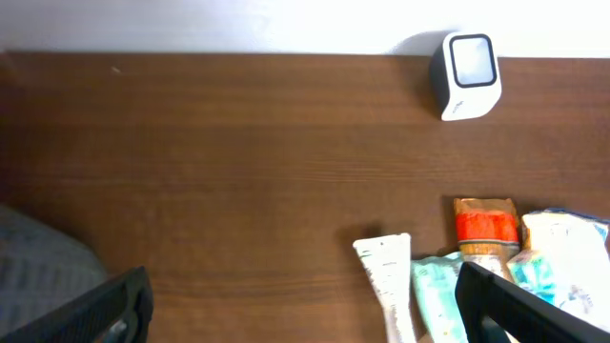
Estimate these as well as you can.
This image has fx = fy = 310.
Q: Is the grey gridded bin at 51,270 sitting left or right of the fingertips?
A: The grey gridded bin at 51,270? left.
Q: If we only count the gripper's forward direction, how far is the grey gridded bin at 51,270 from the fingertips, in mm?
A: Still 151 mm.
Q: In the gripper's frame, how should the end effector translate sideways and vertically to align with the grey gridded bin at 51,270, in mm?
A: Shift 244 mm to the left and 142 mm down.
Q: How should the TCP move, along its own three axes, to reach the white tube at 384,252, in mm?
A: Using the gripper's own axes, the move from the fingertips to the white tube at 384,252 is 105 mm to the right, 208 mm down and 256 mm forward.
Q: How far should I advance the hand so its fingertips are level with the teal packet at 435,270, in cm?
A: Looks like 24.9 cm.
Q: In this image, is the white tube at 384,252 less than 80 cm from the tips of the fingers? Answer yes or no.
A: yes
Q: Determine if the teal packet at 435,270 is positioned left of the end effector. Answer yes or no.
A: no
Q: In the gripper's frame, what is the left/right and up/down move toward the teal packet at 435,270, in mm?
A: To line the gripper up with the teal packet at 435,270 in its own frame, it should move 176 mm to the right and 233 mm down.
